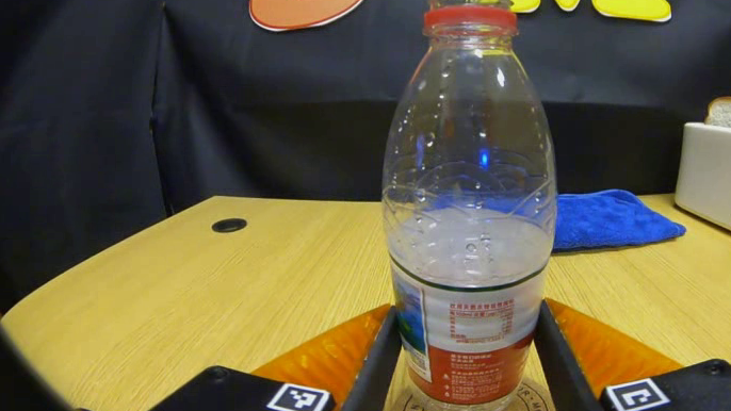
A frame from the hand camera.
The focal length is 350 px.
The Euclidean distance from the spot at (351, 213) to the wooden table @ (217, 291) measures 0.26 meters.
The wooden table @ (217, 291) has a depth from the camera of 0.31 meters.
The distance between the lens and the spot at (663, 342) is 0.15 meters.
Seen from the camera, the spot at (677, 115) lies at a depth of 0.33 meters.
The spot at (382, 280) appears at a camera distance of 0.32 meters.
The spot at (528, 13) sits 0.37 meters from the camera.
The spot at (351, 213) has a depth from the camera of 0.52 meters.
